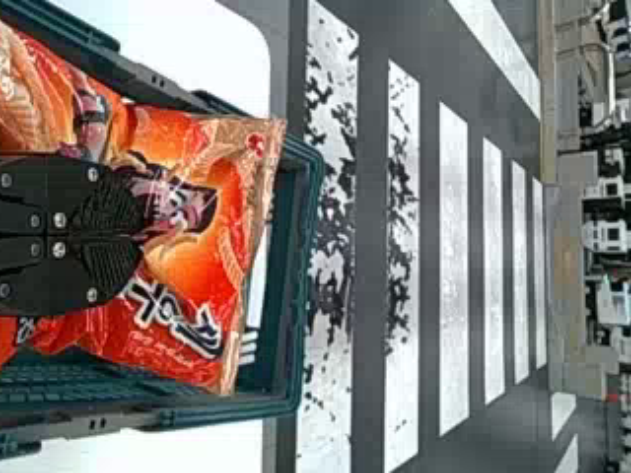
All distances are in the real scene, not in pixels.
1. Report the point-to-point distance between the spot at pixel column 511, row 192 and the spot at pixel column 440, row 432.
2.62 m
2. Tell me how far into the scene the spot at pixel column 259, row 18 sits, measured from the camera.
1.63 m
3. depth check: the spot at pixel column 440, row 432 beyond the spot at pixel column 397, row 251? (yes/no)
yes
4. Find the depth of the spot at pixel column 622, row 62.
11.19 m
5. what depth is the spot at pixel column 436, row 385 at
2.81 m
